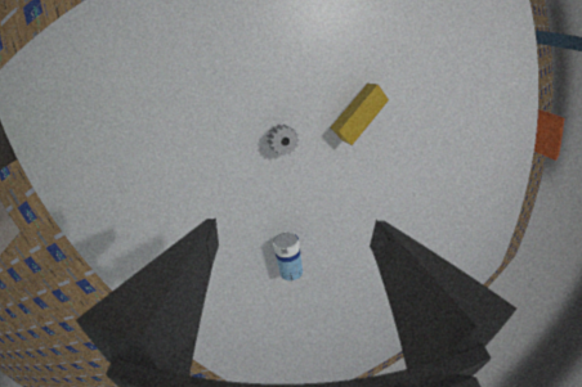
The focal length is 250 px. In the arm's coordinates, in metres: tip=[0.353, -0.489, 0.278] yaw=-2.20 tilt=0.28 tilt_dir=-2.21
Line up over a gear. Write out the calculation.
Gear: at (286, 143)
Going straight down, the gripper lands at: (237, 138)
Error right in the picture ≈ 0.051 m
Error up in the picture ≈ -0.007 m
Picture right, in the arm's axes = (cos(yaw), sin(yaw)) = (cos(-2.20), sin(-2.20)) = (-0.589, -0.808)
Picture up, in the arm's axes = (-sin(yaw), cos(yaw)) = (0.808, -0.589)
Move = error right × picture right + error up × picture up = 0.051 × (-0.589, -0.808) + (-0.007) × (0.808, -0.589) = (-0.036, -0.037) m
New position = tip + move = (0.353, -0.489) + (-0.036, -0.037) = (0.317, -0.526) m
Distance to move = √((-0.036)² + (-0.037)²) = 0.052 m
Lined up before moving (within 0.02 m)? 0.052 ≥ 0.02, so no
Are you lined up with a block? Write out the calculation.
Block: at (359, 113)
Going straight down, the gripper lands at: (237, 138)
Error right in the picture ≈ 0.134 m
Error up in the picture ≈ 0.028 m
Picture right, in the arm's axes = (cos(yaw), sin(yaw)) = (cos(-2.20), sin(-2.20)) = (-0.589, -0.808)
Picture up, in the arm's axes = (-sin(yaw), cos(yaw)) = (0.808, -0.589)
Move = error right × picture right + error up × picture up = 0.134 × (-0.589, -0.808) + 0.028 × (0.808, -0.589) = (-0.056, -0.125) m
New position = tip + move = (0.353, -0.489) + (-0.056, -0.125) = (0.297, -0.614) m
Distance to move = √((-0.056)² + (-0.125)²) = 0.137 m
Lined up (within 0.02 m)? 0.137 ≥ 0.02, so no
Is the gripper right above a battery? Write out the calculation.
Battery: at (289, 256)
Going straight down, the gripper lands at: (237, 138)
Error right in the picture ≈ 0.053 m
Error up in the picture ≈ -0.144 m
Picture right, in the arm's axes = (cos(yaw), sin(yaw)) = (cos(-2.20), sin(-2.20)) = (-0.589, -0.808)
Picture up, in the arm's axes = (-sin(yaw), cos(yaw)) = (0.808, -0.589)
Move = error right × picture right + error up × picture up = 0.053 × (-0.589, -0.808) + (-0.144) × (0.808, -0.589) = (-0.148, 0.042) m
New position = tip + move = (0.353, -0.489) + (-0.148, 0.042) = (0.205, -0.447) m
Distance to move = √((-0.148)² + 0.042²) = 0.154 m
Lined up (within 0.02 m)? 0.154 ≥ 0.02, so no
